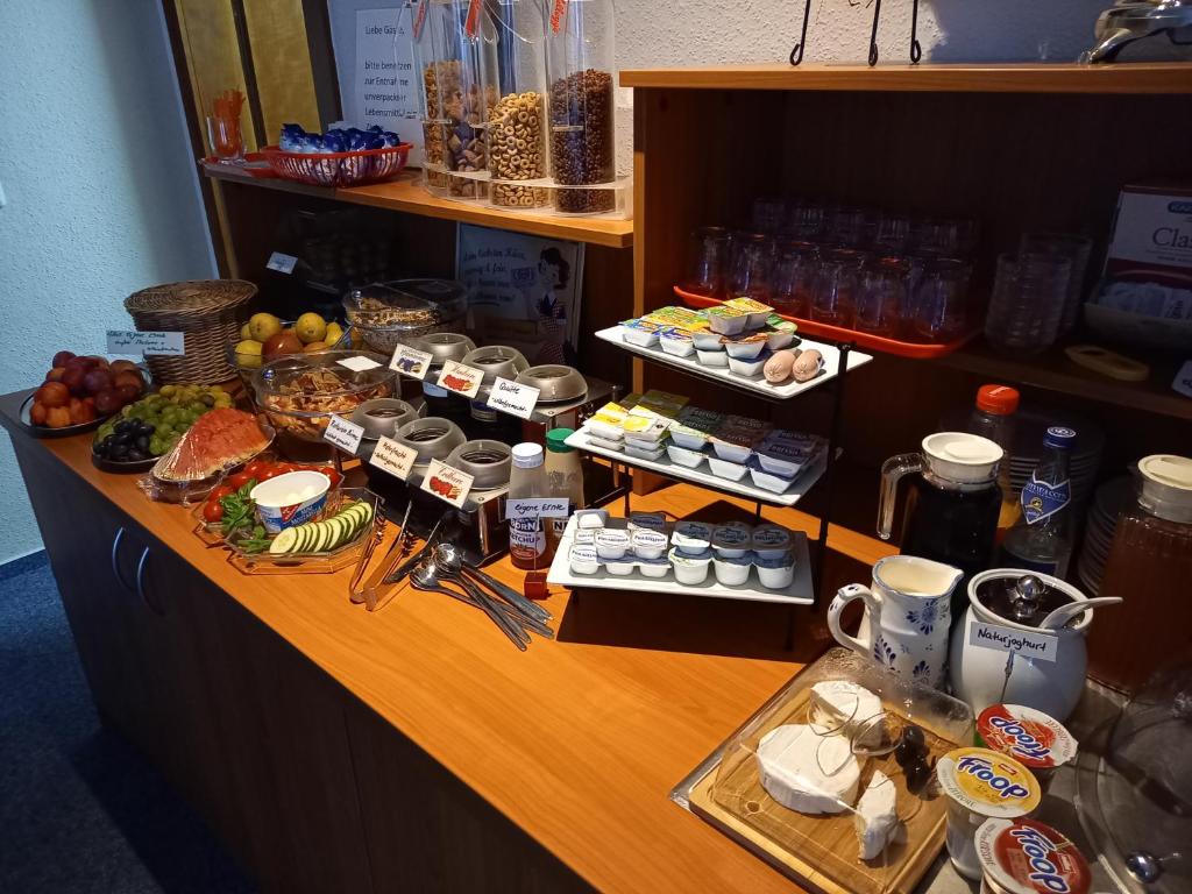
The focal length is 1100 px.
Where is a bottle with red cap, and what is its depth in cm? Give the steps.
Location: (1001, 435)
Opposite edges: (992, 385), (1000, 541)
Size in the image = √((1000 − 992)² + (541 − 385)²) = 156 px
True size ≈ 16.6 cm
Distance = focal length × true size ÷ size in the image = 1100 × 16.6 ÷ 156 = 117.1 cm
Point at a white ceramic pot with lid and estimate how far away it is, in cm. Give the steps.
Location: (1024, 640)
Opposite edges: (999, 568), (1036, 709)
Size in the image = √((1036 − 999)² + (709 − 568)²) = 146 px
True size ≈ 13.5 cm
Distance = focal length × true size ÷ size in the image = 1100 × 13.5 ÷ 146 = 101.7 cm
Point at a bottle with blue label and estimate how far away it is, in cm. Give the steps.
Location: (1044, 511)
Opposite edges: (1034, 569), (1061, 426)
Size in the image = √((1061 − 1034)² + (569 − 426)²) = 146 px
True size ≈ 14.8 cm
Distance = focal length × true size ÷ size in the image = 1100 × 14.8 ÷ 146 = 111.5 cm
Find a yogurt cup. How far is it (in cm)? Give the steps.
Location: (981, 799)
Opposite edges: (956, 871), (998, 753)
Size in the image = √((998 − 956)² + (871 − 753)²) = 125 px
True size ≈ 10.3 cm
Distance = focal length × true size ÷ size in the image = 1100 × 10.3 ÷ 125 = 90.6 cm
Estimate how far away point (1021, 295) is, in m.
1.12
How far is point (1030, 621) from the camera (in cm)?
101.6
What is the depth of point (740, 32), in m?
1.38
